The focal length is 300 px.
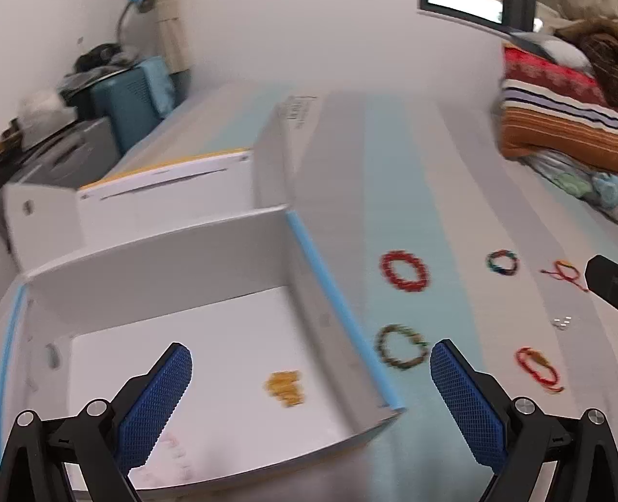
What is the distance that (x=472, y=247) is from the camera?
45.6cm

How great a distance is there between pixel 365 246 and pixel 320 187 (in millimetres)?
194

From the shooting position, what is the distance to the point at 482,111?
1032 millimetres

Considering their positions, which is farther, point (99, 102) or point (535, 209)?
point (99, 102)

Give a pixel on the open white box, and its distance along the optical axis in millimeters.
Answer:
(177, 262), 304 millimeters

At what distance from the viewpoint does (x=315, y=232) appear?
476mm

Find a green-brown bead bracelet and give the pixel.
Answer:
(402, 345)

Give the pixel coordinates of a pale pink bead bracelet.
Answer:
(172, 451)

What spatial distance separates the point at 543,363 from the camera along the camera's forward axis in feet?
0.914

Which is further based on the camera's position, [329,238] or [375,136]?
[375,136]

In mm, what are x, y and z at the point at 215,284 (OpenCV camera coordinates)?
(-113, 39, 344)

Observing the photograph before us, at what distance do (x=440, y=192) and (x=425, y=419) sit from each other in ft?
1.580

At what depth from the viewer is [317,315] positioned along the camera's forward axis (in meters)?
0.292

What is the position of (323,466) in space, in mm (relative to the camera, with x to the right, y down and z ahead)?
(14, 200, 224)

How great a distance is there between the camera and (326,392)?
0.921ft

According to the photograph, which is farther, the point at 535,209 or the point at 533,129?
the point at 533,129

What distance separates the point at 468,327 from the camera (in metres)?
0.335

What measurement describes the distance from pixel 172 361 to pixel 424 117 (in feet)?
3.591

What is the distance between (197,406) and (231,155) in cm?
40.9

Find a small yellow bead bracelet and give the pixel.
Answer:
(284, 387)

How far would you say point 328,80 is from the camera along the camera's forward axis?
1081 millimetres
